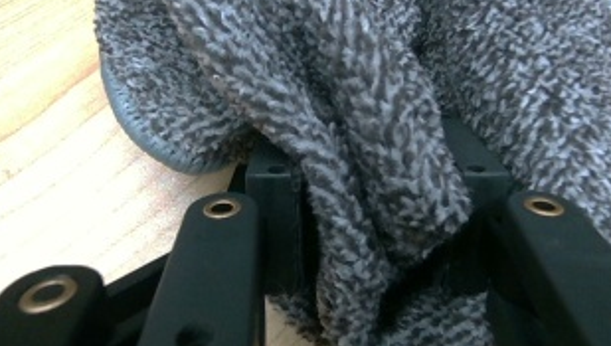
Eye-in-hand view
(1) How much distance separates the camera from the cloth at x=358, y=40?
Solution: That's 7.8 centimeters.
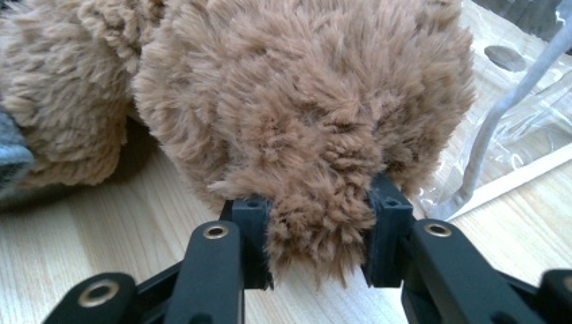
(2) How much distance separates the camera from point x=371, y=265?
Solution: That's 7.9 centimeters.
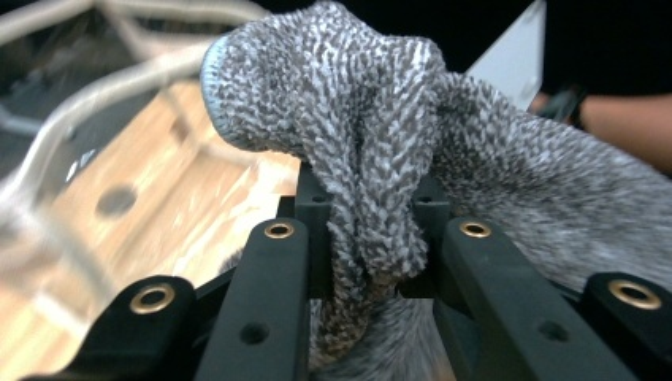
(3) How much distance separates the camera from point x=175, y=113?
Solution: That's 52.4 centimeters.
